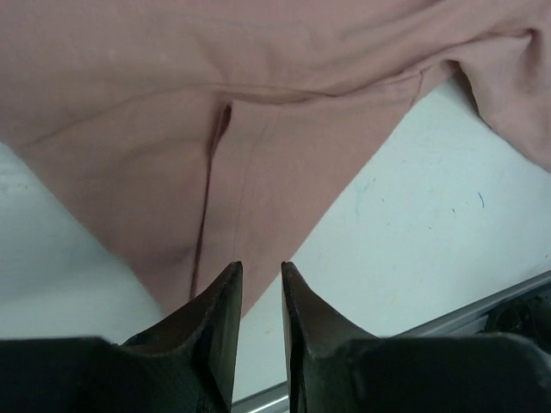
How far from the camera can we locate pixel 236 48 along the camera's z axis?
0.152 m

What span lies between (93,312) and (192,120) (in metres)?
0.104

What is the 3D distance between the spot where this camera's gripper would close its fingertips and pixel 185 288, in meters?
0.055

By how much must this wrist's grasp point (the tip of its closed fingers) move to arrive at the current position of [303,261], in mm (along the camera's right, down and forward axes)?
(23, 10, 75)

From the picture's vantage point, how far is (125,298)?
0.166 metres

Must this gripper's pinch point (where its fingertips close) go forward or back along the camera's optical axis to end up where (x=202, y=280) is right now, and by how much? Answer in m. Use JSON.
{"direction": "forward", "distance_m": 0.031}

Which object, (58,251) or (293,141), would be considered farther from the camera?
(293,141)

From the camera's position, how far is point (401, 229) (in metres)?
0.270

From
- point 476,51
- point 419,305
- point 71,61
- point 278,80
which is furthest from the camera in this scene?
point 419,305

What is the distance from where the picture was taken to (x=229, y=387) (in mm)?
115

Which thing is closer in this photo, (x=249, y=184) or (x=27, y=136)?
(x=27, y=136)

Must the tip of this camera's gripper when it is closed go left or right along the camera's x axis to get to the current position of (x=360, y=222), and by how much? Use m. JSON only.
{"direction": "right", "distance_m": 0.065}

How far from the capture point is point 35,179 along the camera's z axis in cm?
13.0

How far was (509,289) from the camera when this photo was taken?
44.6cm

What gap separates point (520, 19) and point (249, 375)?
333 mm

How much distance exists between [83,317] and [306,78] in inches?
6.40

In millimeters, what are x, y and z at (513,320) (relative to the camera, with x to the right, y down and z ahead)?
(299, 143, 427)

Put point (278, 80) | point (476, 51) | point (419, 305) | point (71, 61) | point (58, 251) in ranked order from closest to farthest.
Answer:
1. point (71, 61)
2. point (58, 251)
3. point (278, 80)
4. point (476, 51)
5. point (419, 305)

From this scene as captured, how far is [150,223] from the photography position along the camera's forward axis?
6.22 inches

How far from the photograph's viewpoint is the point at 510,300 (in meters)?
0.443

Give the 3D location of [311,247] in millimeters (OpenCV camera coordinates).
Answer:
(20, 25, 222)

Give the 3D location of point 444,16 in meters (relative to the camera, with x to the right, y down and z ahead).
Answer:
(0.104, -0.123, 0.212)

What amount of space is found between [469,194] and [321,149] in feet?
0.617

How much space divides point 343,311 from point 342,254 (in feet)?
0.183

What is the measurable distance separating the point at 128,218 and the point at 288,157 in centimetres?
8.8

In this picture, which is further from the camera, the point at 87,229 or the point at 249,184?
the point at 249,184

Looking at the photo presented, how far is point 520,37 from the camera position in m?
0.256
